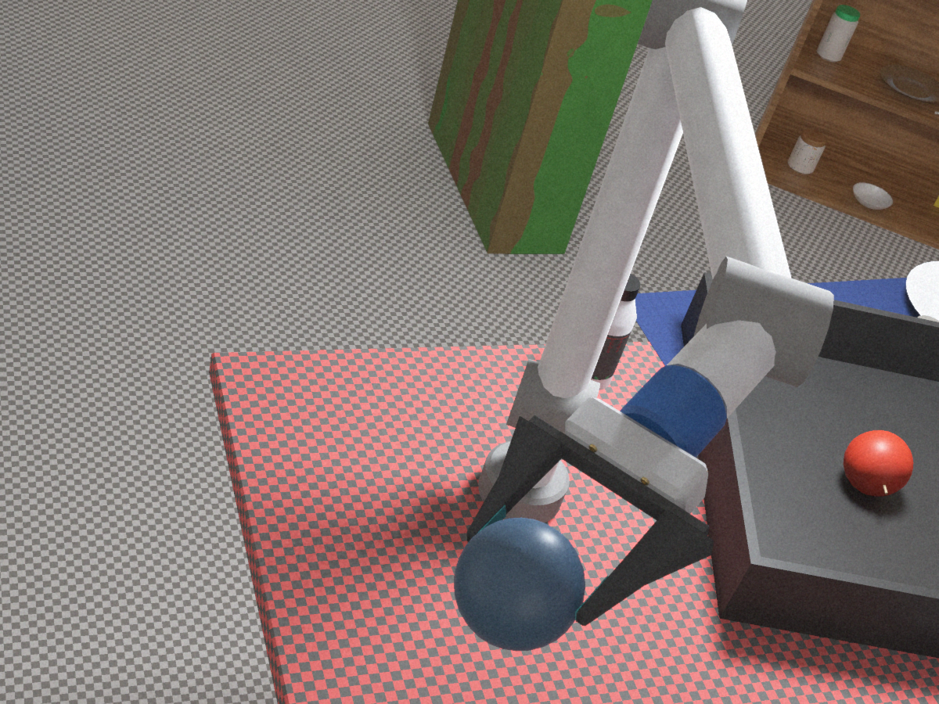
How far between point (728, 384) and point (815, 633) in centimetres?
50.1

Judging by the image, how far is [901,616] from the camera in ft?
3.651

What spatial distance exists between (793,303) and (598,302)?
31.1 cm

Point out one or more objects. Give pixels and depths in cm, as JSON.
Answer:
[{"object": "ball", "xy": [519, 584], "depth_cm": 62.8}]

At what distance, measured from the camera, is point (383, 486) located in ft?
3.776

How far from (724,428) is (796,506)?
0.374 ft

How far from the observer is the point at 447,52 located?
294.0 cm

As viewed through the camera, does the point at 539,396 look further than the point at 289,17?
No

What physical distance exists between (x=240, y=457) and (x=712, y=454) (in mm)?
440

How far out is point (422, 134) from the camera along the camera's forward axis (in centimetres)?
304.9

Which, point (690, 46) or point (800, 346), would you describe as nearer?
point (800, 346)

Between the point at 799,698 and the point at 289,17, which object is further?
the point at 289,17

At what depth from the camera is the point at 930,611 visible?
3.633 feet

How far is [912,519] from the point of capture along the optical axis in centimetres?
127.2

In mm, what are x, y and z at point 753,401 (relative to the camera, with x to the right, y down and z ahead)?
(294, 52, 1353)

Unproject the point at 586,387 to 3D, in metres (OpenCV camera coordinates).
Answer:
(0.097, 0.030, 1.085)

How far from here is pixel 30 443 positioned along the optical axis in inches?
82.18

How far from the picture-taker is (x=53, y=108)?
2.788m
